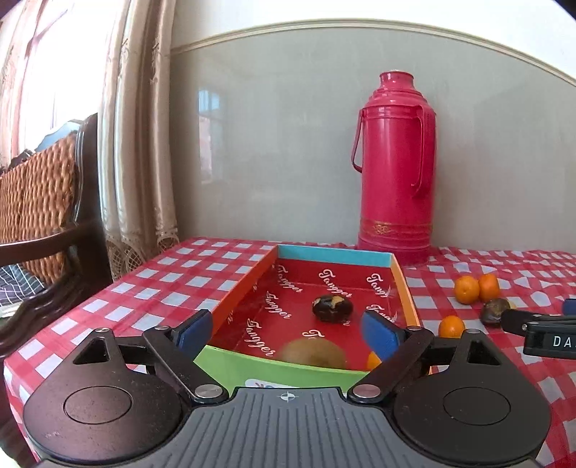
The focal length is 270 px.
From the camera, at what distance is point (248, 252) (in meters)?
0.496

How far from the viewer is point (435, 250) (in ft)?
1.582

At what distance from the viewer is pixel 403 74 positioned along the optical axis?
1.167 ft

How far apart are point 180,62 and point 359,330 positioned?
71.0 cm

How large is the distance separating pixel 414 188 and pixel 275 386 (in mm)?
347

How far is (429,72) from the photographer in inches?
16.70

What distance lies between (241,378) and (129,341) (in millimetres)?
89

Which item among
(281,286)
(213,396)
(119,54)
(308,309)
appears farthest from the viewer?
(119,54)

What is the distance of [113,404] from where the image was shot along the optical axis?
4.7 cm

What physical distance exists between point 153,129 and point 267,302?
0.478m

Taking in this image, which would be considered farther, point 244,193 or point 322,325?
point 244,193

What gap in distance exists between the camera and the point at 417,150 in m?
0.355

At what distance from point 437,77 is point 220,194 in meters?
0.562

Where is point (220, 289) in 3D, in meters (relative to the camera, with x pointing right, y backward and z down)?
(-0.090, -0.349, 0.055)

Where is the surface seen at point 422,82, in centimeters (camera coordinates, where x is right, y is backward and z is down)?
(28.3, -43.6, -34.8)

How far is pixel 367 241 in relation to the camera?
44.5 centimetres

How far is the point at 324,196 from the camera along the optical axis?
1.816 feet

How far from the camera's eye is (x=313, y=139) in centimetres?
52.5

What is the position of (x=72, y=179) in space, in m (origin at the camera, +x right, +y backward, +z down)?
(-0.572, -0.527, -0.181)

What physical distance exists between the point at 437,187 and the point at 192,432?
58.5 cm

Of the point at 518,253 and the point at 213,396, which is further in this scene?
the point at 518,253

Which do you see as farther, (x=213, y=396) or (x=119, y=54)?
(x=119, y=54)

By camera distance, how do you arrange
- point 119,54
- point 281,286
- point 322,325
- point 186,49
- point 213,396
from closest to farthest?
point 213,396, point 322,325, point 281,286, point 119,54, point 186,49
